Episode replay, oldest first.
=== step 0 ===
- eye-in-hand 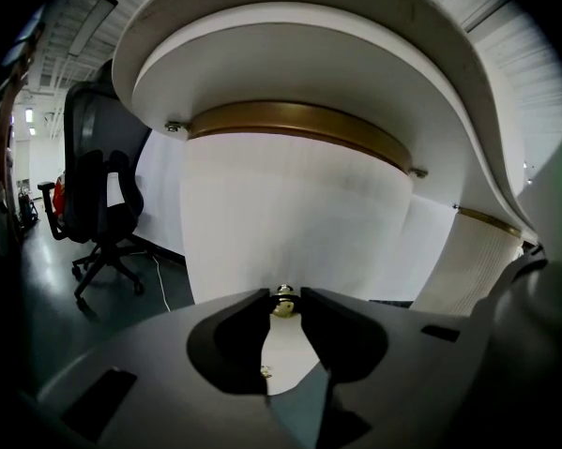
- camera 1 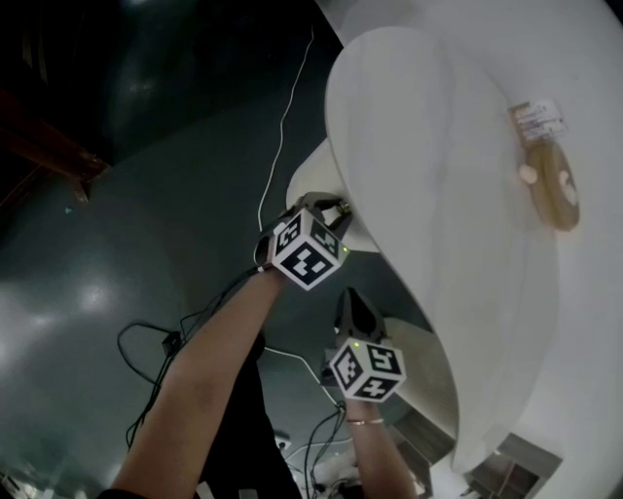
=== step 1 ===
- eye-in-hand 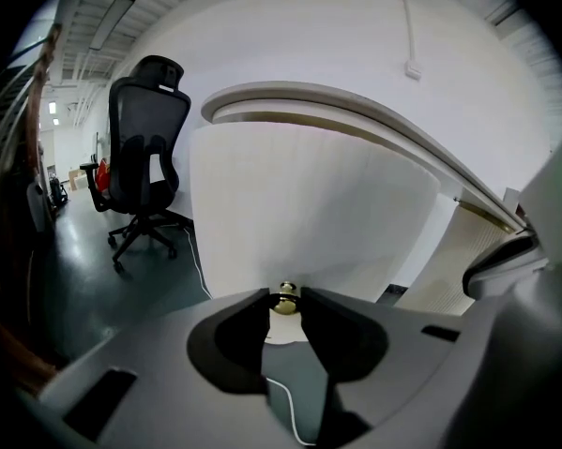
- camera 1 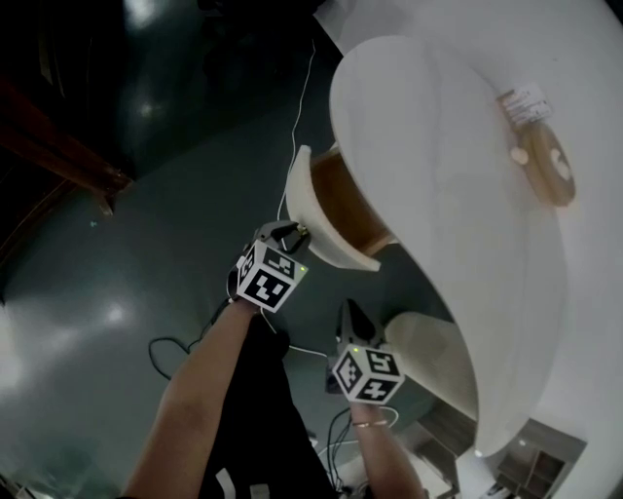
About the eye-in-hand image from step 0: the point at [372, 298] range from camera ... 65.8 centimetres
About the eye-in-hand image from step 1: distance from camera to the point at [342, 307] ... 6.4 centimetres
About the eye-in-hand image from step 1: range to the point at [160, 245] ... 85.4 centimetres
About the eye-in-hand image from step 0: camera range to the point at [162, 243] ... 85.0 centimetres
